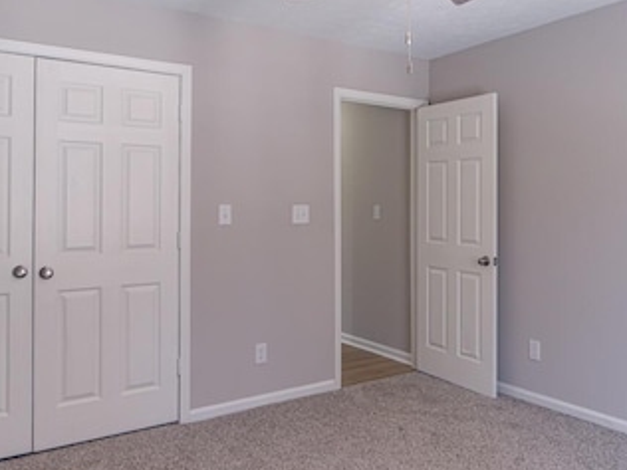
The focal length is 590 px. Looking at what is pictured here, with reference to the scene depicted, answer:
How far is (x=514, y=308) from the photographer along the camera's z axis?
150 inches

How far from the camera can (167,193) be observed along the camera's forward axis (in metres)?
3.37

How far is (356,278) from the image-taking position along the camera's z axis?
5.24 m

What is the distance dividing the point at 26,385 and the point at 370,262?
2.82 metres

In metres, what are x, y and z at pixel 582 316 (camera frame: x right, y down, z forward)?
(1.56, 0.47, 3.40)

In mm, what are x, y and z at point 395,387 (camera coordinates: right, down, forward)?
(559, 1009, 4010)

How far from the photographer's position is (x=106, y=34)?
10.3 ft

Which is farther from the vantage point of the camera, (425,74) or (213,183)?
(425,74)

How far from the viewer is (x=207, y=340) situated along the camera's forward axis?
353cm

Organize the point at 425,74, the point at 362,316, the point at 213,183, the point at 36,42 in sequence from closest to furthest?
1. the point at 36,42
2. the point at 213,183
3. the point at 425,74
4. the point at 362,316

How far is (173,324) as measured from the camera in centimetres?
343

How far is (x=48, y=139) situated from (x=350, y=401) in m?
2.30

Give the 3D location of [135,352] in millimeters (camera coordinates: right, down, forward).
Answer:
(-960, 629, 3339)

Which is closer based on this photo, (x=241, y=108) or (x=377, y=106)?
(x=241, y=108)

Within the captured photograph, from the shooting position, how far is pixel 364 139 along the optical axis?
5068 mm

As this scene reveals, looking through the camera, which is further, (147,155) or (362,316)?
(362,316)

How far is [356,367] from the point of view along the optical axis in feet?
14.9

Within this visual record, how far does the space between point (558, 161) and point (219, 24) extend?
2191 millimetres

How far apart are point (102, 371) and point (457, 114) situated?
2682 millimetres

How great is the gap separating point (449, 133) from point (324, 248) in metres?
1.17

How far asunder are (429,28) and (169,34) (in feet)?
5.07

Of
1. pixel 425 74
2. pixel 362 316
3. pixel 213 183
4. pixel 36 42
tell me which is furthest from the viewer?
pixel 362 316

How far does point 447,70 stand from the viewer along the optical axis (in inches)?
166
